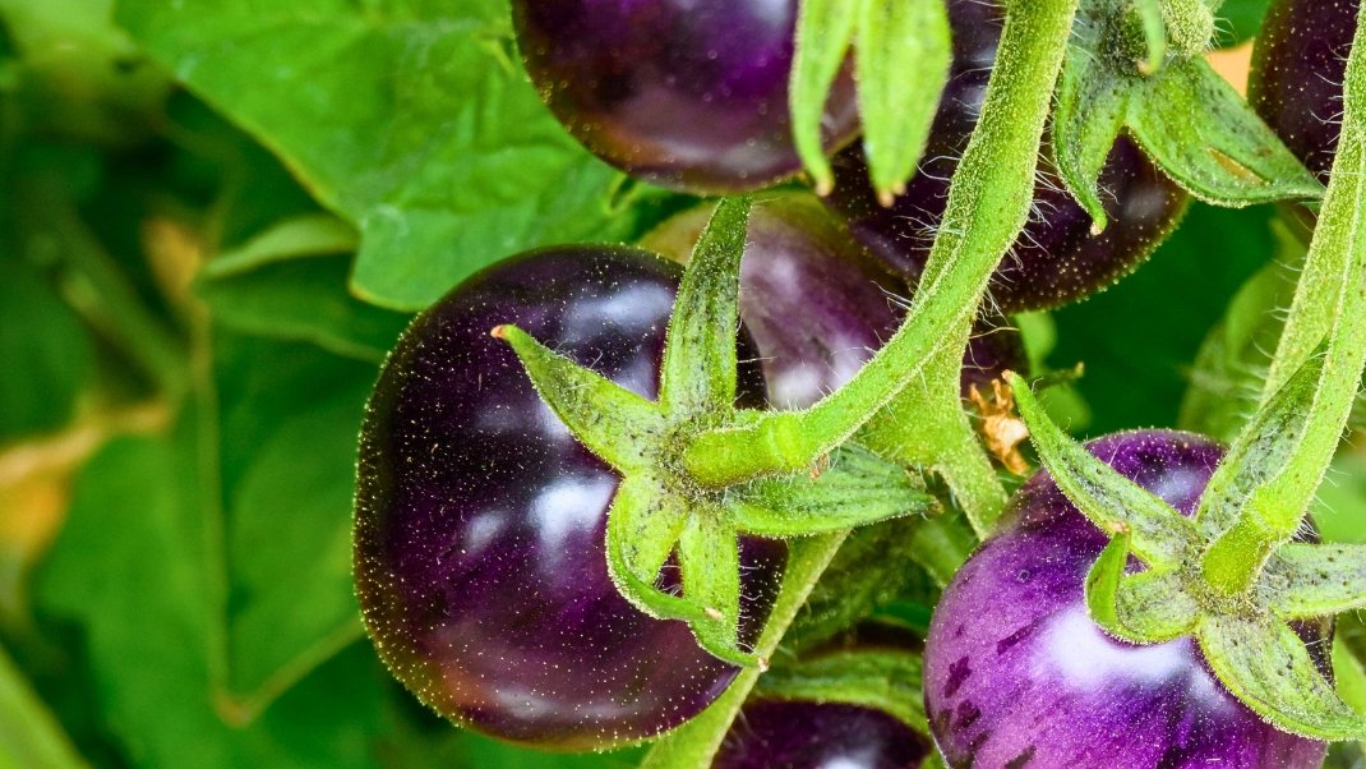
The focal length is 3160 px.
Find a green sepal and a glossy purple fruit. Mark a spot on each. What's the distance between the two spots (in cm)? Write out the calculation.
Green sepal: pixel (1364, 570), depth: about 19.7 cm
Glossy purple fruit: pixel (524, 512), depth: about 20.3 cm
Gap in the image plane: about 5.3 cm
Depth gap = 20.3 - 19.7 = 0.6 cm
Total distance = sqrt(gap in the image plane^2 + depth gap^2) = sqrt(5.3^2 + 0.6^2) = 5.3 cm
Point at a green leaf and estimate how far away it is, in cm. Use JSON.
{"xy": [183, 717], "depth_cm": 33.1}
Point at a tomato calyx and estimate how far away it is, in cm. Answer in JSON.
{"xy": [1222, 607], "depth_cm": 19.6}
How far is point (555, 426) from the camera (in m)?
0.20
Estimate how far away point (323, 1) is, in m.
0.28
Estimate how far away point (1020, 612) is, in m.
0.20
